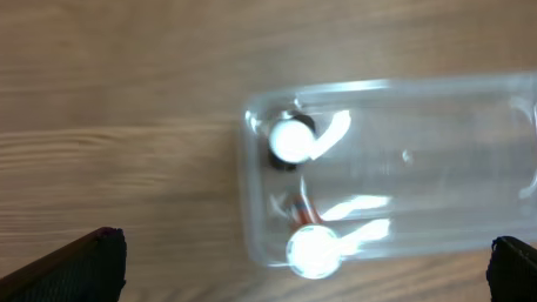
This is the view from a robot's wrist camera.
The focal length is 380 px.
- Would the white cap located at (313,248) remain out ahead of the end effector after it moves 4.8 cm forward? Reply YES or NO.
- YES.
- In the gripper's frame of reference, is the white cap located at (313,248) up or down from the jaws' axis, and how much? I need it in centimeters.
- Down by 10.8 cm.
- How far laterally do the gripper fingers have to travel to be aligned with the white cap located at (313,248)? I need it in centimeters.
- Right by 0.5 cm.
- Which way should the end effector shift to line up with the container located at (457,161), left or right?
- Right.
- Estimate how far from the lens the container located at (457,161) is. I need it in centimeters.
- 39.7 cm.
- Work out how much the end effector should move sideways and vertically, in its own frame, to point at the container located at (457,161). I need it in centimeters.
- Right by 15.8 cm; down by 14.5 cm.
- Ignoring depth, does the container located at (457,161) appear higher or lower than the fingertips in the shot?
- Higher.
